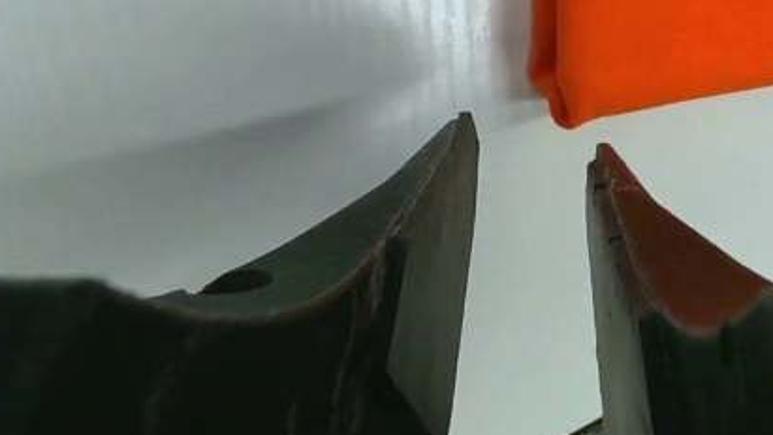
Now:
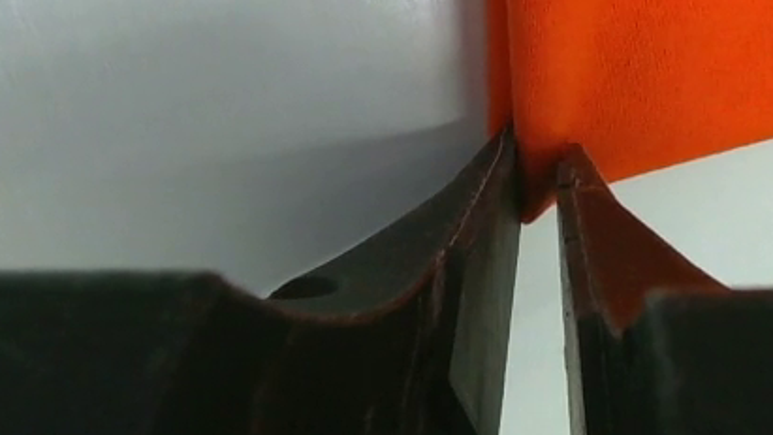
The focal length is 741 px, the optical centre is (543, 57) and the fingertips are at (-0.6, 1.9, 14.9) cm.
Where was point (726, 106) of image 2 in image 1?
[719, 50]
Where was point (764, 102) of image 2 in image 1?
[747, 49]
